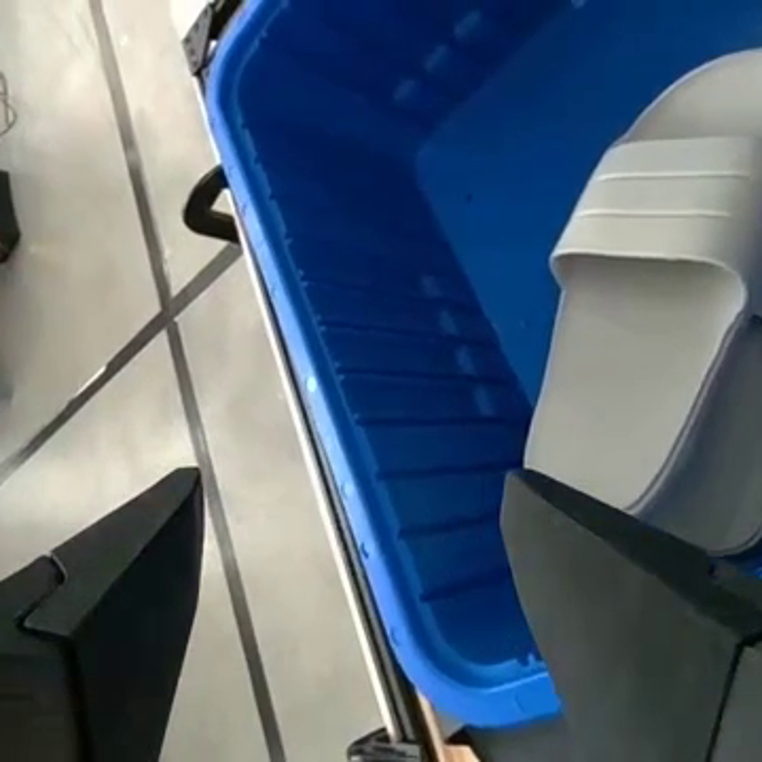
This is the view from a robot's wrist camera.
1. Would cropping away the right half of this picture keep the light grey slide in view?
No
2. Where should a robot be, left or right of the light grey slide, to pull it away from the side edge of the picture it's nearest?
Left
